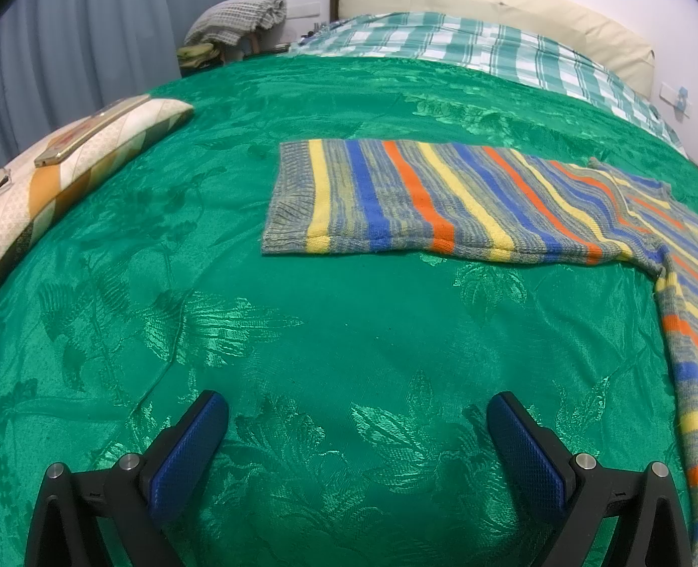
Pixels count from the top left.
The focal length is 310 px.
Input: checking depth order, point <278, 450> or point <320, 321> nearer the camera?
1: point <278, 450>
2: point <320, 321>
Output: 1
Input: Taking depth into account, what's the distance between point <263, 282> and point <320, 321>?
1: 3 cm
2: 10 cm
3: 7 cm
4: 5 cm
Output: 1
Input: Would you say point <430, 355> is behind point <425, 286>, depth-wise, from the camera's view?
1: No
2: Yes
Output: 1
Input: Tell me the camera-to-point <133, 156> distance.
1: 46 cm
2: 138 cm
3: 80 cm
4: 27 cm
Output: 4
